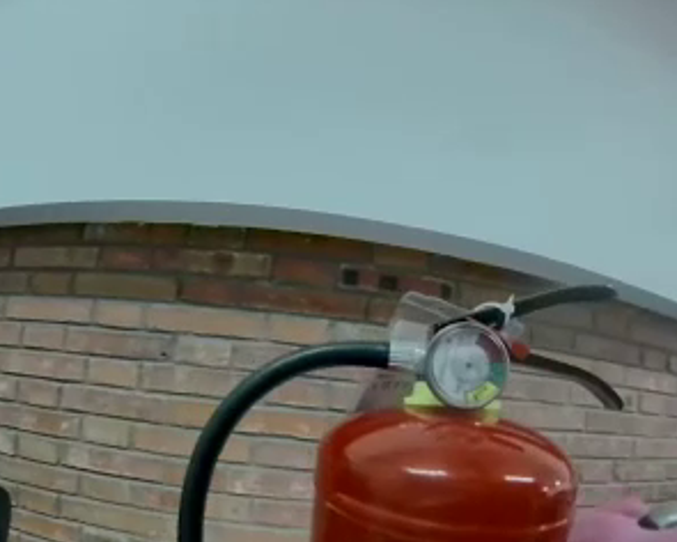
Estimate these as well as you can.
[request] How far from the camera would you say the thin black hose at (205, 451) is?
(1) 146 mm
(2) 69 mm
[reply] 1
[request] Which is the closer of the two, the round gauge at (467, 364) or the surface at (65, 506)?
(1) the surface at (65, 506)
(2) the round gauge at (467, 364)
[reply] 2
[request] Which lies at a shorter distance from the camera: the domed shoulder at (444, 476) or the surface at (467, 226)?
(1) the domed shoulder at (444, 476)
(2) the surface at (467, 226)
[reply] 1
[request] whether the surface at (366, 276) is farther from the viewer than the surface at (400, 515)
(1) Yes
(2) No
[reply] 1
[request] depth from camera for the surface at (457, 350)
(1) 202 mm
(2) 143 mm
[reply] 2
